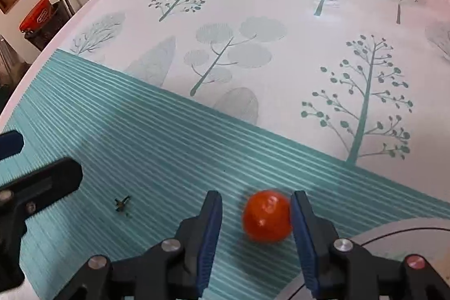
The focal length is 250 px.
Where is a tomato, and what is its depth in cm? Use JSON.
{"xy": [267, 213], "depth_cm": 12.2}
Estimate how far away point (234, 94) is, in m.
0.185
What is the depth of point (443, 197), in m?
0.130
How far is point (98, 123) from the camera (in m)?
0.191
